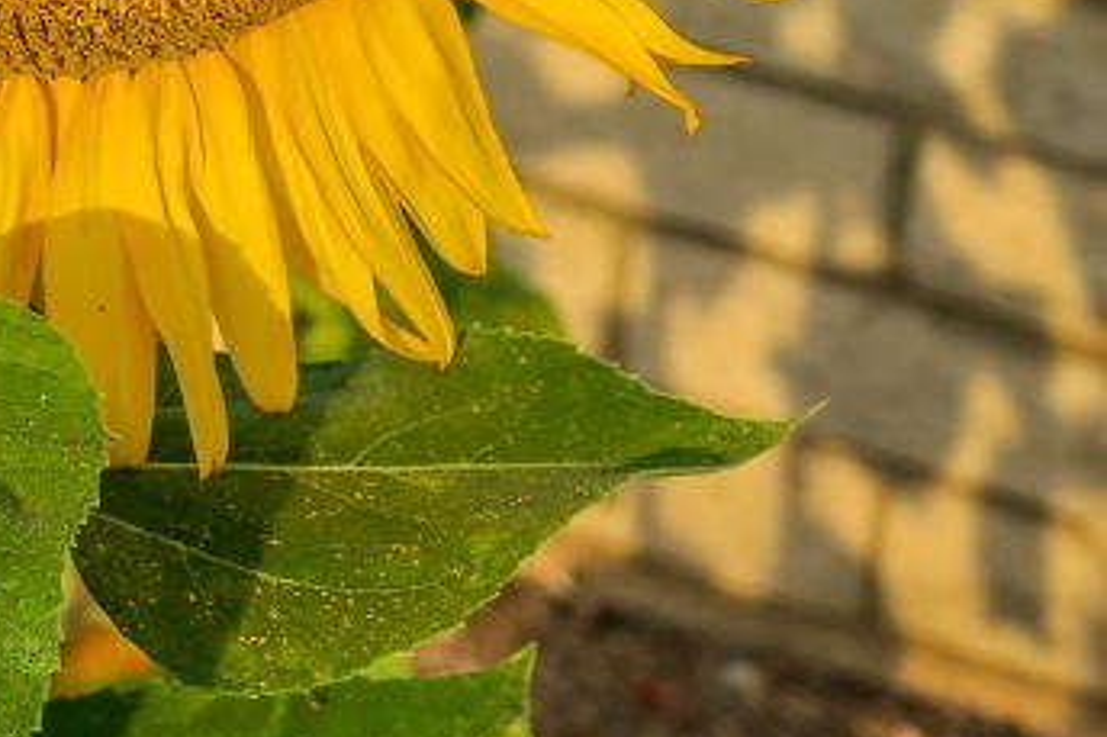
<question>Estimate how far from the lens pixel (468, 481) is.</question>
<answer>4.2 feet</answer>
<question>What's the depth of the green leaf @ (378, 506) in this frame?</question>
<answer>4.2 feet</answer>
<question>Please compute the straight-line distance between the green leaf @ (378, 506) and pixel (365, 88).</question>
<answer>0.3 feet</answer>
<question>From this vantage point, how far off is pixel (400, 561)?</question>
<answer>4.2 feet</answer>
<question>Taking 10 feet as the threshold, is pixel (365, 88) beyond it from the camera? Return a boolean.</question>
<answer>False</answer>
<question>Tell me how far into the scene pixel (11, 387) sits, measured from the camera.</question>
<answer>3.9 feet</answer>
